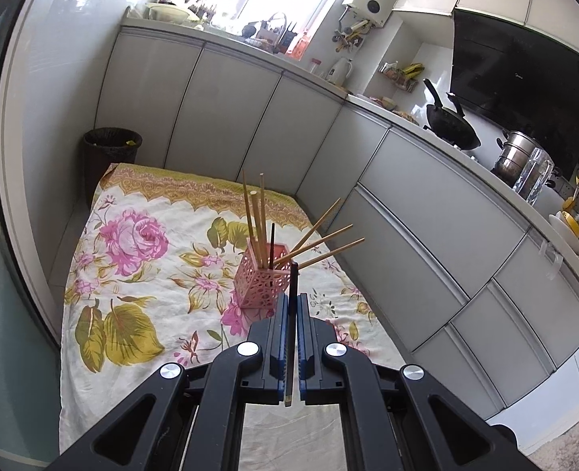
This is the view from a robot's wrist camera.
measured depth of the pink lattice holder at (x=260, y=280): 38.6 centimetres
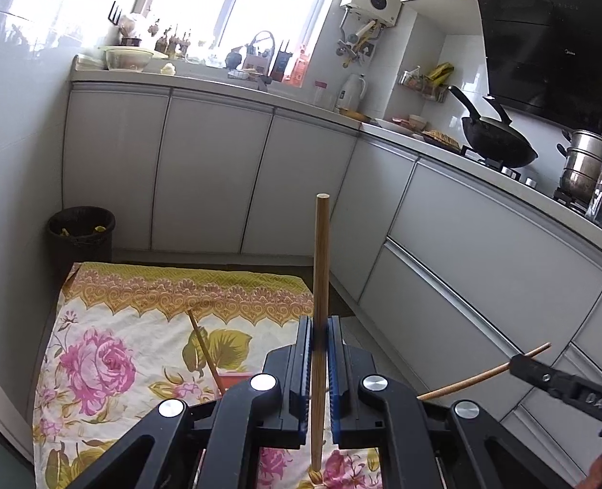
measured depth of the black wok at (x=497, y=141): 81.7 centimetres
